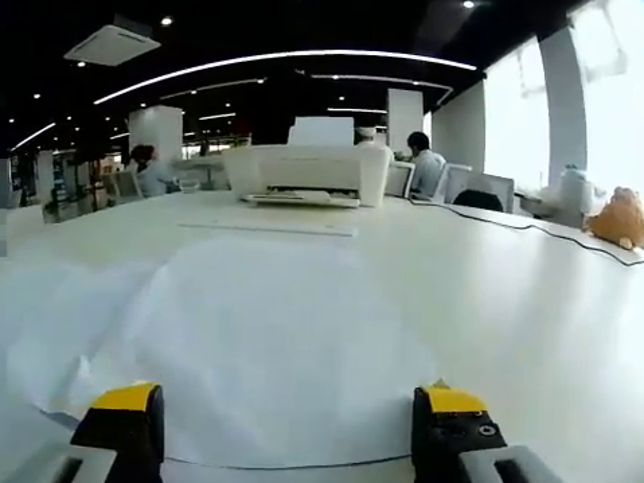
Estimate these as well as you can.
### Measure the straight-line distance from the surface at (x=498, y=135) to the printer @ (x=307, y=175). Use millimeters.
4035

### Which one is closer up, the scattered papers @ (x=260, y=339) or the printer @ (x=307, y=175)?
scattered papers

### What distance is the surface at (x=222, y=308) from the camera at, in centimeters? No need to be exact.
19

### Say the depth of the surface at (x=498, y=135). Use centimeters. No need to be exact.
339

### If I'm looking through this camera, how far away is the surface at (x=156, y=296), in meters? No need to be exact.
0.20

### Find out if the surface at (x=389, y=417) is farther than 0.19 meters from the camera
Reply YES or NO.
NO

